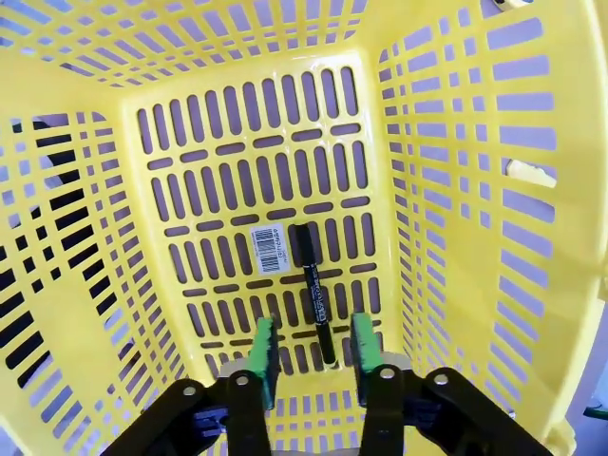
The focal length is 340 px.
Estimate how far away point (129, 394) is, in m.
0.196
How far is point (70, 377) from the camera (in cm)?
14.9
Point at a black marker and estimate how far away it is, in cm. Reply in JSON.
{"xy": [313, 297], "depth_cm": 26.0}
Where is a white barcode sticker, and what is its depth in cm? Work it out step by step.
Location: (271, 249)
Endpoints: (255, 253), (287, 246)
Size in pixels = √((287 - 255)² + (253 - 246)²) = 33 px
Physical size ≈ 2.5 cm
Depth = focal length × physical size / size in pixels = 340 × 2.5 / 33 = 25.8 cm
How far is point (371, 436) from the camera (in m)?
0.074
